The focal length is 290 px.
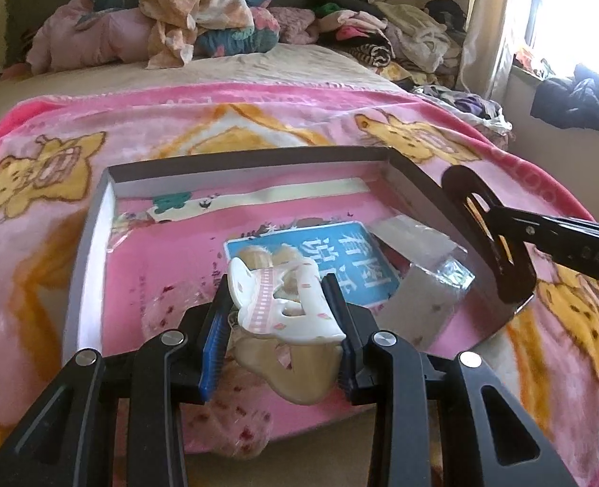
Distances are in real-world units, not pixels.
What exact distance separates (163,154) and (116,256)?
0.160m

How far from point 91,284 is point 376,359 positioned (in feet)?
0.555

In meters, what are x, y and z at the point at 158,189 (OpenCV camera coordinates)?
(-0.128, -0.047, 0.241)

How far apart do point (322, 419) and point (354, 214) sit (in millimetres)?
192

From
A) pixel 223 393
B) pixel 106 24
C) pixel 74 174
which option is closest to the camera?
pixel 223 393

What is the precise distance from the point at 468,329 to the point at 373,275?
89 millimetres

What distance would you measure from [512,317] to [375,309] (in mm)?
102

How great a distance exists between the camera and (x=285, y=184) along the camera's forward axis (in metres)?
0.281

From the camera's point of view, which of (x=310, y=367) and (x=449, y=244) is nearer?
(x=310, y=367)

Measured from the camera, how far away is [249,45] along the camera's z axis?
2.826 feet

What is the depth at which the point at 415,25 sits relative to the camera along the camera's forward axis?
121.6 cm

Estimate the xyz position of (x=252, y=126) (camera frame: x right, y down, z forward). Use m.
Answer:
(-0.065, -0.162, 0.380)

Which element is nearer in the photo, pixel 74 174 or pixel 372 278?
pixel 372 278

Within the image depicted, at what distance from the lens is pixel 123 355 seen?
72 mm

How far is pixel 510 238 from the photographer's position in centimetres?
15.9

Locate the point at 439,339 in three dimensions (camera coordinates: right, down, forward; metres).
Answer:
(0.099, 0.069, 0.182)

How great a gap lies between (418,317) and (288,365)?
113 mm

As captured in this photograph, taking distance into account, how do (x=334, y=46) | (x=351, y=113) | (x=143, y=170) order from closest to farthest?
(x=143, y=170)
(x=351, y=113)
(x=334, y=46)

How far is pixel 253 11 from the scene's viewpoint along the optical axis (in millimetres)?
796

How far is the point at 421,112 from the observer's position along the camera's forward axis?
1.784ft

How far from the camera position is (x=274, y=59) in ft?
2.770

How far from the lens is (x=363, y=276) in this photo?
21.4 cm
